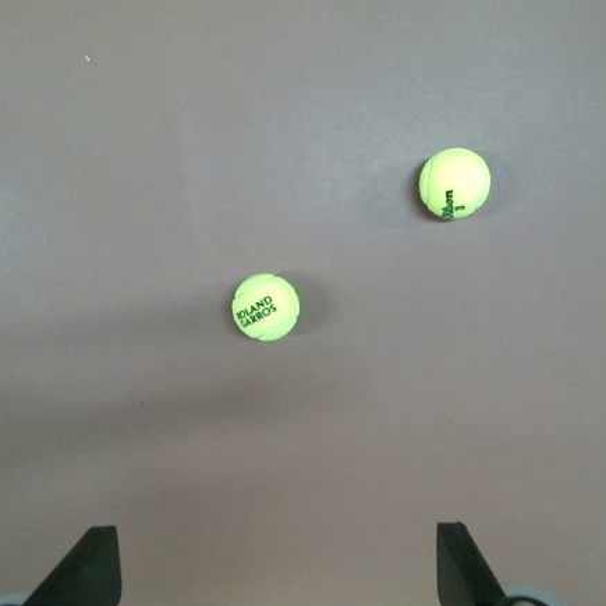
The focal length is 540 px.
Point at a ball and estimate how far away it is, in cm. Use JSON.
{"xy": [454, 180], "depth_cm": 50.6}
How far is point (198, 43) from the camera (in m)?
0.532
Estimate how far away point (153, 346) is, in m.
0.598
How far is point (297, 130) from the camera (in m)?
0.551
